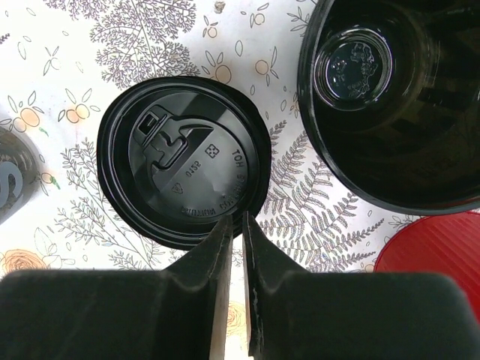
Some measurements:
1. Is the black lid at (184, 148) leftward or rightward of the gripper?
Looks like left.
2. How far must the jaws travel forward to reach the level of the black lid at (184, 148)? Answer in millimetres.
About 35 millimetres.
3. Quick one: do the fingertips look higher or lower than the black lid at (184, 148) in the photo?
The fingertips are lower in the photo.
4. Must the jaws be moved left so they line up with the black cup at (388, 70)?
No.
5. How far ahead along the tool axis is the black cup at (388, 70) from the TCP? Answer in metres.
0.076 metres or so.
